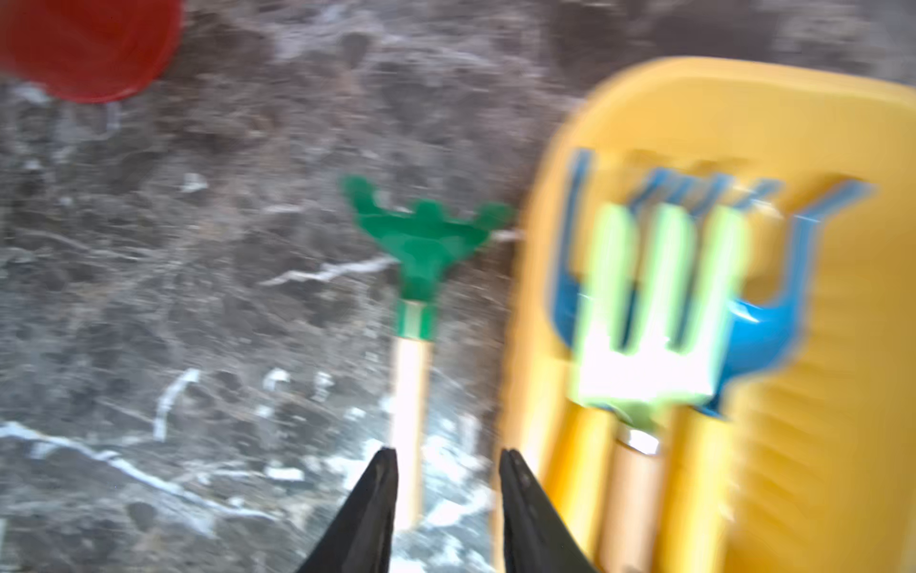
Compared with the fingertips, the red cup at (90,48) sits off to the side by 16.1 centimeters to the left.
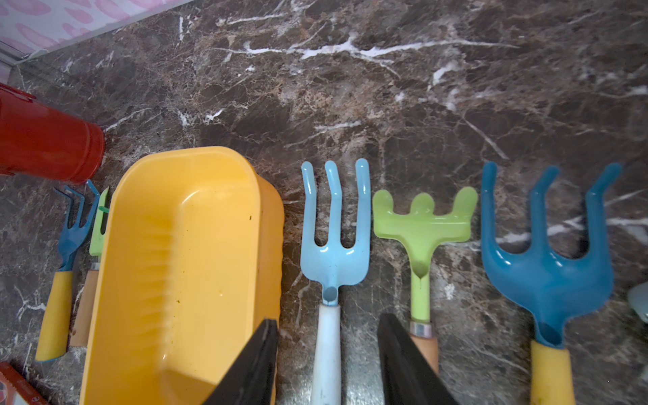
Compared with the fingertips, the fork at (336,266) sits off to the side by 1.2 centimeters to the right.
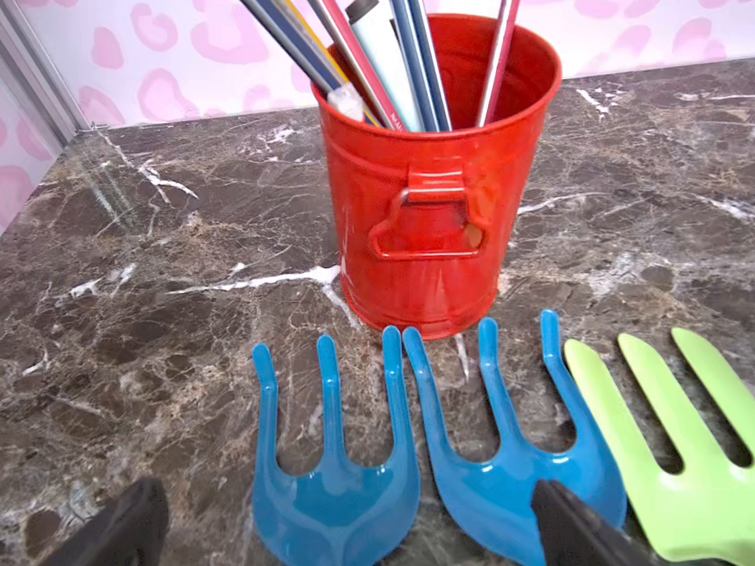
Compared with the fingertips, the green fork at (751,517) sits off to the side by 15.2 centimeters to the right.
